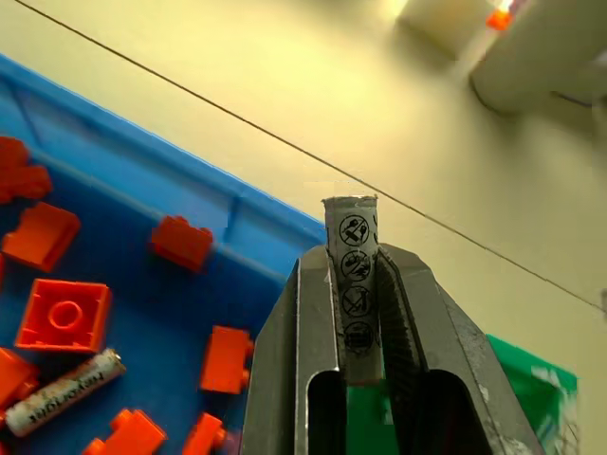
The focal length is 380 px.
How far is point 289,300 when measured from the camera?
7.3cm

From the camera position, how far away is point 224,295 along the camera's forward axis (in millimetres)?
209

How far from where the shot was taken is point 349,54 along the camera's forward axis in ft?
1.071

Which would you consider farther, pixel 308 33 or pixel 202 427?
pixel 308 33

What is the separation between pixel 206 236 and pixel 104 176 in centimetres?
6.8

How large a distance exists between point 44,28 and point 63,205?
0.128 metres

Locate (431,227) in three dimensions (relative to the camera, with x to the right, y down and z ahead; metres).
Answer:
(0.100, 0.000, 0.281)

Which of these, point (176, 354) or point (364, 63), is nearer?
point (176, 354)

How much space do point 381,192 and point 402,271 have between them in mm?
209

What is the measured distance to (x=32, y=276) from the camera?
18.4cm

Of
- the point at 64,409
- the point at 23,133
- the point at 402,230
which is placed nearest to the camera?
the point at 64,409

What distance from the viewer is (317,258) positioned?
0.086 metres

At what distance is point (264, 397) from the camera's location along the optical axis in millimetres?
57

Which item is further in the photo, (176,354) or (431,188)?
(431,188)

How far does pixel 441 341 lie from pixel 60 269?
0.193 m

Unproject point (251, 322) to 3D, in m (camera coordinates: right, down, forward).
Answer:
(-0.026, 0.053, 0.207)

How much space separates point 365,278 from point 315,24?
0.990 feet

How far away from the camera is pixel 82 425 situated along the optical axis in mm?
164

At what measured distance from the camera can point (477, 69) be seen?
0.372 m

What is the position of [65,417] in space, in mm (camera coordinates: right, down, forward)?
(-103, 84, 164)

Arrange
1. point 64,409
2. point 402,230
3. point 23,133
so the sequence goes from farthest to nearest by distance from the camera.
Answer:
point 402,230
point 23,133
point 64,409

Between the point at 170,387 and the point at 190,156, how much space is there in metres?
0.112

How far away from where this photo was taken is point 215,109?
0.259m
